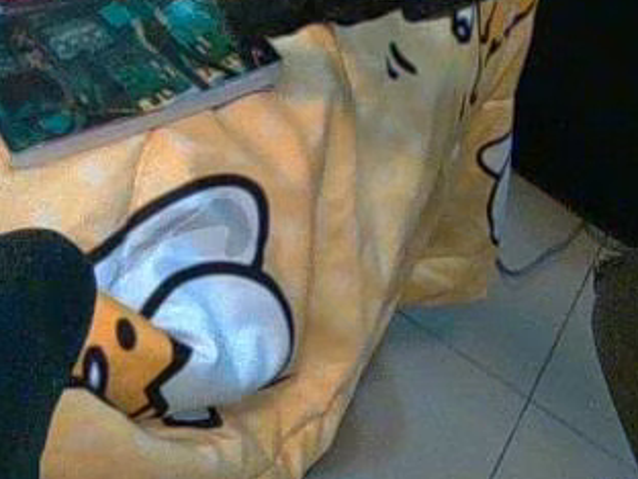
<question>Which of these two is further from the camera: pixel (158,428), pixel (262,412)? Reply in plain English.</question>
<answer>Pixel (262,412) is more distant.</answer>
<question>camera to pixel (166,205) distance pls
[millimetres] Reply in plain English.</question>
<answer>Pixel (166,205) sits about 374mm away.</answer>
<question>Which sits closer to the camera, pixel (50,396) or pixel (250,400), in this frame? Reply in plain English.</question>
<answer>Going with pixel (50,396).</answer>
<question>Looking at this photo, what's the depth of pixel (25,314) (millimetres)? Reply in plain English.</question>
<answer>Depth: 82mm.</answer>
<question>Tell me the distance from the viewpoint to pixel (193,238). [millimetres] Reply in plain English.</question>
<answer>It's roughly 378mm from the lens.</answer>
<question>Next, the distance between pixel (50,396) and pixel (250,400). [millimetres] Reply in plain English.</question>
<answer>~354mm</answer>
